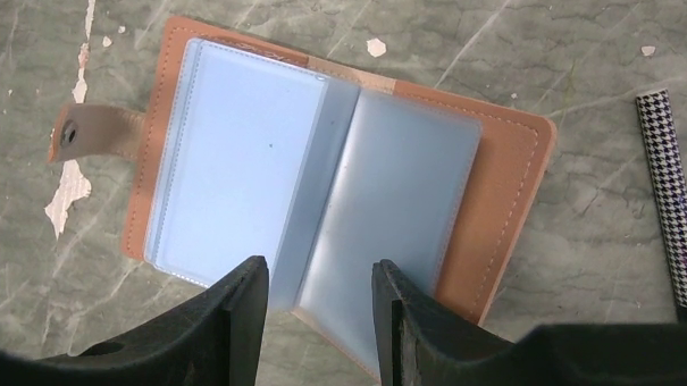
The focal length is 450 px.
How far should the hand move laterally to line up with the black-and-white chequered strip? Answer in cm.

right by 11.5

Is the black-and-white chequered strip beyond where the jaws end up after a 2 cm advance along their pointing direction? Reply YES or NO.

YES

